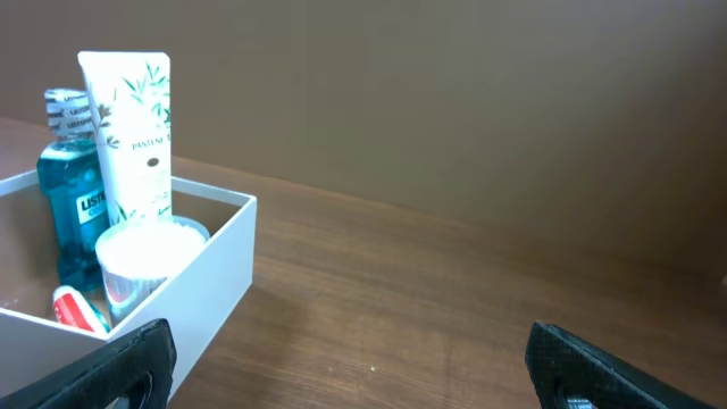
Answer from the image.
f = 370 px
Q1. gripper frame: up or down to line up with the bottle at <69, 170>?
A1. down

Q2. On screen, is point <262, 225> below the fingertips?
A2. no

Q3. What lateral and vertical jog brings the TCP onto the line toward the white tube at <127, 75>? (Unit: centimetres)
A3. left 17.6 centimeters, up 4.4 centimeters

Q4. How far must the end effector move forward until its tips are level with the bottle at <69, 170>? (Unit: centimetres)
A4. 19.2 centimeters

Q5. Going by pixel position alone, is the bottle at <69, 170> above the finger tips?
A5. yes

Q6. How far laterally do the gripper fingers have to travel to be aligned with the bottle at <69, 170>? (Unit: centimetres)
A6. left 22.4 centimeters

